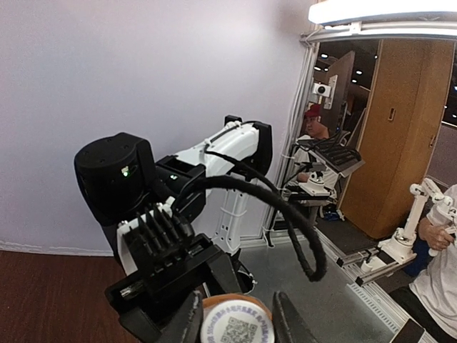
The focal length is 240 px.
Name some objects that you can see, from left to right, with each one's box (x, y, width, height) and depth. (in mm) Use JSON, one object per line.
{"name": "black keyboard", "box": [298, 137, 64, 36], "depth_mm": 770}
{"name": "white camera", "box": [311, 83, 20, 14], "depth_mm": 705}
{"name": "wooden cabinet", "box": [341, 39, 113, 200], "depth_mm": 1974}

